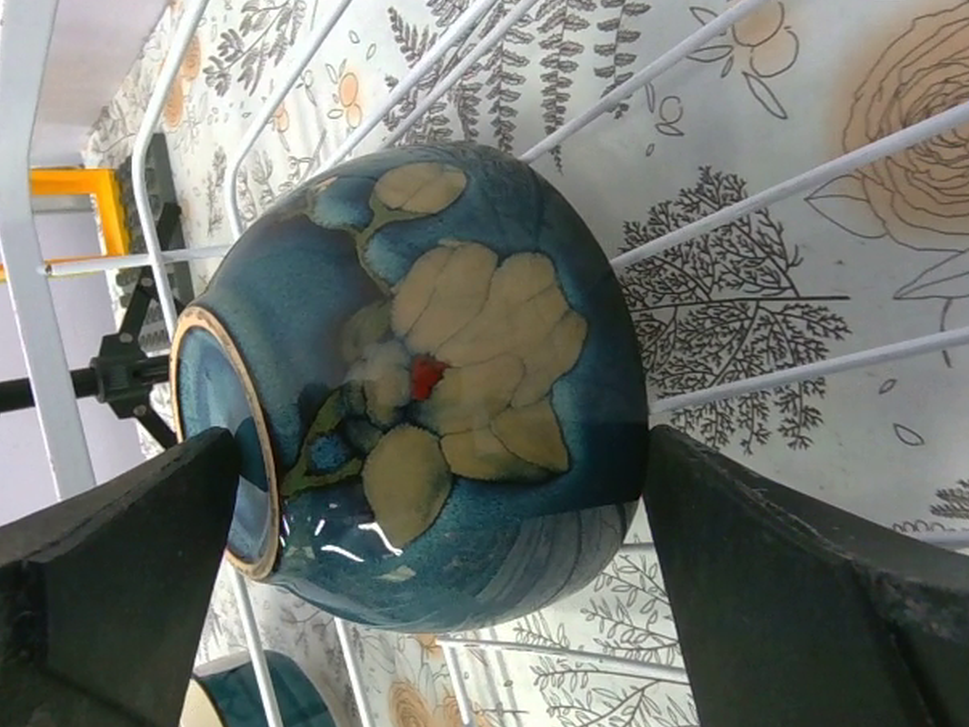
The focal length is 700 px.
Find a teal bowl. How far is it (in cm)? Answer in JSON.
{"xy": [405, 353], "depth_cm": 12.7}
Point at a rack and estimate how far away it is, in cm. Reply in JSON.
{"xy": [28, 4], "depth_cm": 13.9}
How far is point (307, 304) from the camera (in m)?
0.130
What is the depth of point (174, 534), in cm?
11.4
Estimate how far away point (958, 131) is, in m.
0.115
